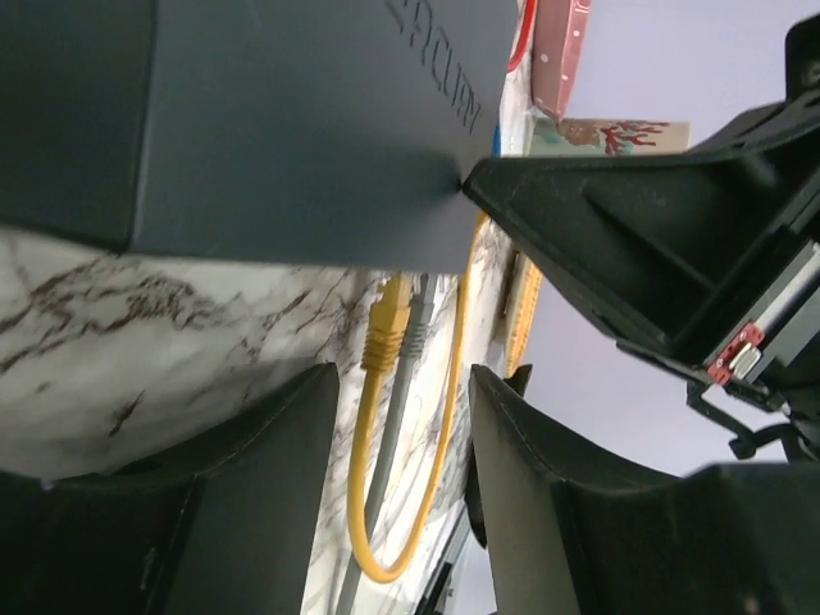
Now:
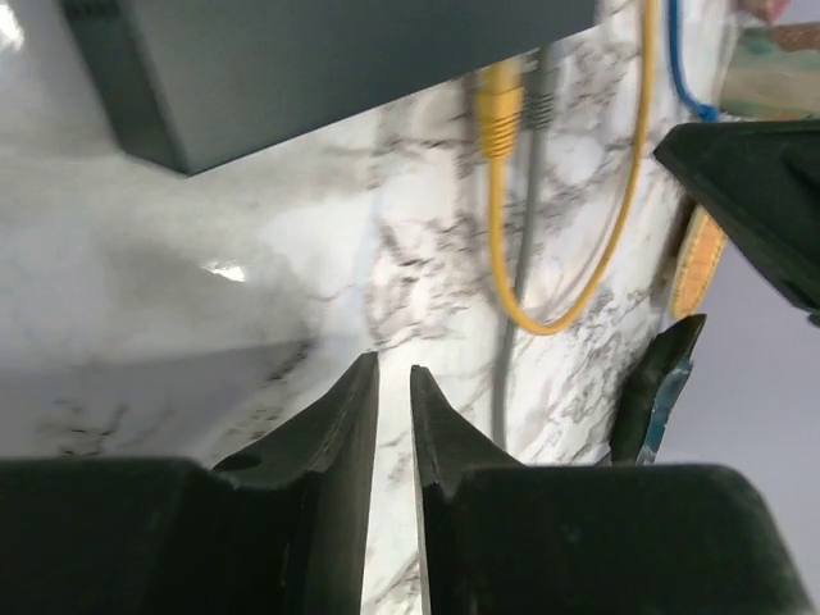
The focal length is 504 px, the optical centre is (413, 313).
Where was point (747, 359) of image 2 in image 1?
[566, 392]
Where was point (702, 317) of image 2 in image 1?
[530, 366]
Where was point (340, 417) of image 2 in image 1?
on the gripper
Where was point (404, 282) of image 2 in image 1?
hidden
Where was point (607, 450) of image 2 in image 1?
[463, 504]
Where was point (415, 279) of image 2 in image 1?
hidden
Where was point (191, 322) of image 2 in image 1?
out of view
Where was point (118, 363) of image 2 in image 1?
out of view
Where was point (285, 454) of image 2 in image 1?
on the gripper
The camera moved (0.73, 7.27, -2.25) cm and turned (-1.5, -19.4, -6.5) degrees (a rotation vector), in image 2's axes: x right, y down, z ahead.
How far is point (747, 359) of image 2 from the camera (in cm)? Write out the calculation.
In image 1: (566, 392)
Lens distortion: small
Without the rotation = (566, 392) rotated by (1.5, 19.4, 6.5) degrees = (769, 422)
Parallax in y = 422 - 359 = 63 px
Pixels from centre = 422 - 313 = 109 px
Depth = (focal length * move down - pixels from centre * move ahead) / parallax = (504 * 7.27 - 109 * (-2.25)) / 63 = (3664.08 - (-245.25)) / 63 = 3909.33 / 63 = 62.1 cm
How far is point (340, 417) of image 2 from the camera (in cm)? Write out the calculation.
In image 1: it moves with the camera, so can't triangulate
Depth ≈ 9.9 cm
